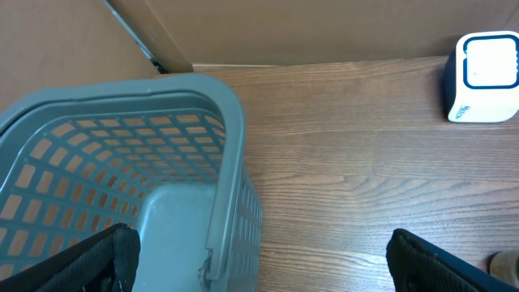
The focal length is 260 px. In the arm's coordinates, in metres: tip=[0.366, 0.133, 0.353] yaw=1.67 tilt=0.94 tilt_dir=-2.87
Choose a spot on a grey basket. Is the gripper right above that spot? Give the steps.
Grey basket: pixel (122, 152)
Where the gripper would land: (311, 270)
Gap right in the image ≈ -0.254 m
Gap up in the image ≈ 0.149 m
Image right, in the arm's axes = (cos(yaw), sin(yaw)) = (cos(1.67), sin(1.67)) = (-0.099, 0.995)
Image up, in the arm's axes = (-sin(yaw), cos(yaw)) = (-0.995, -0.099)
Move = gap right * image right + gap up * image up = -0.254 * (-0.099, 0.995) + 0.149 * (-0.995, -0.099) = (-0.123, -0.267) m
Target = tip + move = (0.366, 0.133) + (-0.123, -0.267) = (0.243, -0.134) m
Distance to move = sqrt((-0.123)^2 + (-0.267)^2) = 0.294 m
Lined up (within 0.02 m)? 0.294 >= 0.02, so no
